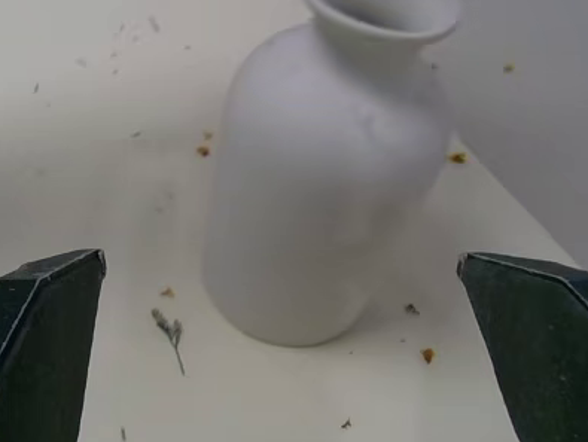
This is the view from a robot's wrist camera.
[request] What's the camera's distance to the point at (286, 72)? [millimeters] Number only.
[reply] 175
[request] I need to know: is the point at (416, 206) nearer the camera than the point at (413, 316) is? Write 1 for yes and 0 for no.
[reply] 1
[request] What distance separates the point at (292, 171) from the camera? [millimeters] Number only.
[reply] 178
